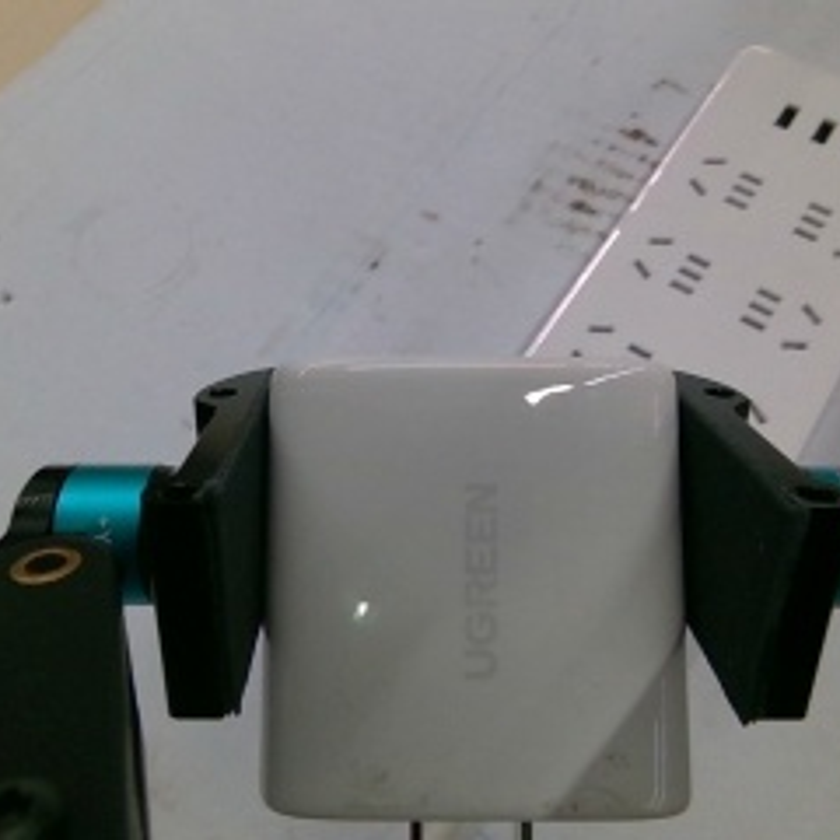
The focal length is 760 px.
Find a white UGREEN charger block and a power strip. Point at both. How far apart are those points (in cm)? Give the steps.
White UGREEN charger block: at (474, 603), depth ≈ 9.2 cm
Power strip: at (736, 274), depth ≈ 25.1 cm
Gap across the image ≈ 12.6 cm
Depth gap = 25.1 - 9.2 = 15.9 cm
Total distance = √(gap across the image² + depth gap²) = √(12.6² + 15.9²) = 20.3 cm
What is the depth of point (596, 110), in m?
0.323
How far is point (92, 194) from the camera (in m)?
0.325
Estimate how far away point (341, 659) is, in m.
0.092
